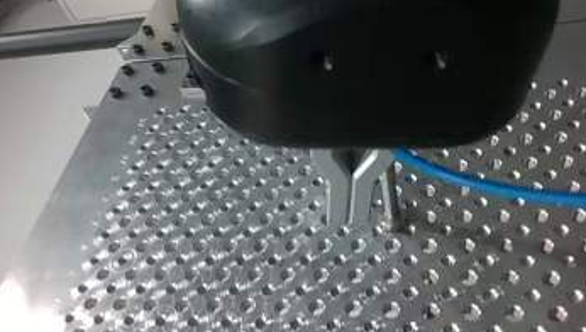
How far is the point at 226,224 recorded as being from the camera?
0.33m

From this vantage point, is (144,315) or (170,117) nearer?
(144,315)

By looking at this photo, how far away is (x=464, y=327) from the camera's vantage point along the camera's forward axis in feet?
0.83

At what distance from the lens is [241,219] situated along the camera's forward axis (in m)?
0.34

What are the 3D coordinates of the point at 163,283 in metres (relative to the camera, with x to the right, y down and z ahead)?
(-0.079, 0.072, 0.313)

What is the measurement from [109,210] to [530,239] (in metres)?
0.27

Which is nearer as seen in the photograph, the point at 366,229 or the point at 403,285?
the point at 403,285

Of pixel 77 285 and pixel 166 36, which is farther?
pixel 166 36

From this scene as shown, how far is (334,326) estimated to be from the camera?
0.894ft

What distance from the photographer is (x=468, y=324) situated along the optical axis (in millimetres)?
254

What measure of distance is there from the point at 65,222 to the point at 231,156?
0.12m

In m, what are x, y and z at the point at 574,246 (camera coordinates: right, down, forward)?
(0.150, 0.043, 0.269)

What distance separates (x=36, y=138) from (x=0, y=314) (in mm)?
1456

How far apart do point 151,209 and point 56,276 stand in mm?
72

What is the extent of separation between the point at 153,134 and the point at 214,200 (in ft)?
0.31

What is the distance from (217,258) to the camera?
31.7 centimetres

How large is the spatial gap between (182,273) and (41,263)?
10.4 cm

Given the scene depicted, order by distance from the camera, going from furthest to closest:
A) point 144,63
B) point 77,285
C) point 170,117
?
point 144,63 → point 170,117 → point 77,285

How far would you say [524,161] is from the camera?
31.3cm

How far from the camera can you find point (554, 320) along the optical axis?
0.25 m

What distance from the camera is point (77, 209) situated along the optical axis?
37.2 centimetres

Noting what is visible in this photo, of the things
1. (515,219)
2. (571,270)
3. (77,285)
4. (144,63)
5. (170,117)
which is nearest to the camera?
(571,270)

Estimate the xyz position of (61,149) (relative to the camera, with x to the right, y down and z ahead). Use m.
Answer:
(-0.690, -0.047, 1.570)
